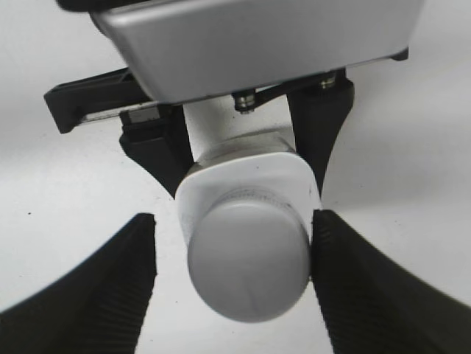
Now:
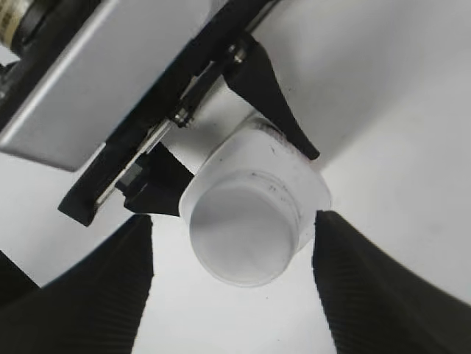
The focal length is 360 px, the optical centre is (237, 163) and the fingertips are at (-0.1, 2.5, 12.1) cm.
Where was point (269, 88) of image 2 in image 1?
[329, 128]
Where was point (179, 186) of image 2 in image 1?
[182, 158]
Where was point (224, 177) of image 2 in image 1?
[255, 190]
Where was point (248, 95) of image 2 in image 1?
[308, 122]
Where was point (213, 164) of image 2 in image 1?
[246, 167]
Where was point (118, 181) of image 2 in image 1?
[126, 112]
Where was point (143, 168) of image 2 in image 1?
[160, 117]
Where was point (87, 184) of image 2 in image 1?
[90, 94]
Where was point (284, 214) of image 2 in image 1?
[303, 267]
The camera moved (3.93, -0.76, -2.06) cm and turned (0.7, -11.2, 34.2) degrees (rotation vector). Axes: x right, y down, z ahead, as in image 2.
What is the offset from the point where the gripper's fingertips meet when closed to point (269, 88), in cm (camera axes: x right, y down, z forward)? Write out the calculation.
In image 1: (329, 128)
Lens distortion: small
Corrected for the turn = (329, 128) rotated by (-0.7, 11.2, -34.2) degrees = (367, 60)
Parallax in x = 367 − 269 = 98 px
Pixels from centre = 367 − 237 = 130 px
Depth = (focal length × move right − pixels from centre × move ahead) ÷ parallax = (360 × 3.93 − 130 × (-2.06)) ÷ 98 = (1414.8 − (-267.8)) ÷ 98 = 1682.6 ÷ 98 = 17.2 cm
Right of the camera = (x − centre x) × depth ÷ focal length = (269 − 237) × 17.2 ÷ 360 = 1.5 cm
Down from the camera = (y − centre y) × depth ÷ focal length = (88 − 163) × 17.2 ÷ 360 = -3.6 cm
From the fingertips = (right, down, depth) − fingertips = (1.5, -3.6, 17.2) − (-0.1, 2.5, 12.1) = (1.6, -6.1, 5.1) cm
Between the fingers? no
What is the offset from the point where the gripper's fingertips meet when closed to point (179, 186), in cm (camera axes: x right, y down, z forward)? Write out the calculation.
In image 1: (182, 158)
Lens distortion: small
Corrected for the turn = (182, 158) rotated by (-0.7, 11.2, -34.2) degrees = (257, 173)
Parallax in x = 257 − 179 = 78 px
Pixels from centre = 257 − 237 = 20 px
Depth = (focal length × move right − pixels from centre × move ahead) ÷ parallax = (360 × 3.93 − 20 × (-2.06)) ÷ 78 = (1414.8 − (-41.2)) ÷ 78 = 1456 ÷ 78 = 18.7 cm
Right of the camera = (x − centre x) × depth ÷ focal length = (179 − 237) × 18.7 ÷ 360 = -3.0 cm
Down from the camera = (y − centre y) × depth ÷ focal length = (186 − 163) × 18.7 ÷ 360 = 1.2 cm
From the fingertips = (right, down, depth) − fingertips = (-3.0, 1.2, 18.7) − (-0.1, 2.5, 12.1) = (-2.9, -1.3, 6.6) cm
Between the fingers? no
